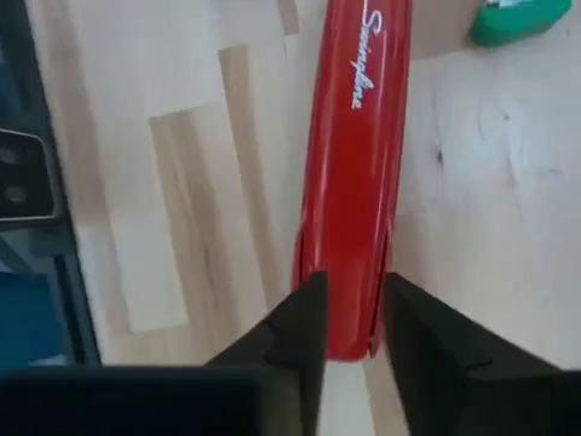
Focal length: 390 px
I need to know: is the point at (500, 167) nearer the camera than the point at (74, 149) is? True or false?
True.

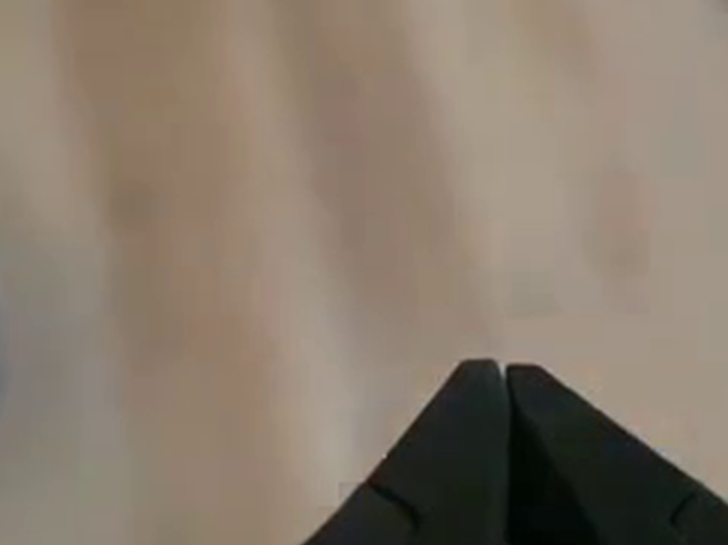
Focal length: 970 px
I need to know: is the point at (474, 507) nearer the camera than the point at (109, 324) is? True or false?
True.

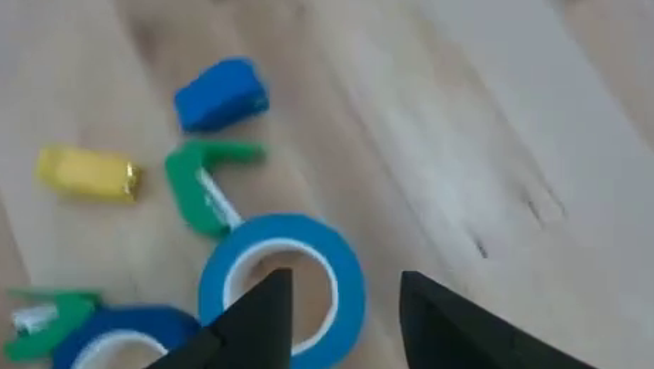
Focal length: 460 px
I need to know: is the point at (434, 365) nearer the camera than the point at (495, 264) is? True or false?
True.

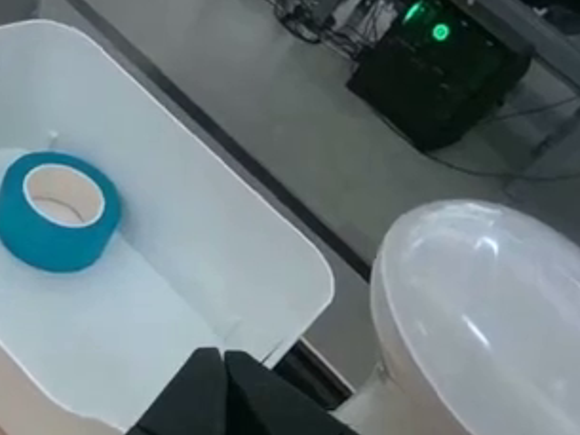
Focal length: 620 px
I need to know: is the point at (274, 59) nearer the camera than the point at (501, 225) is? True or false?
False.

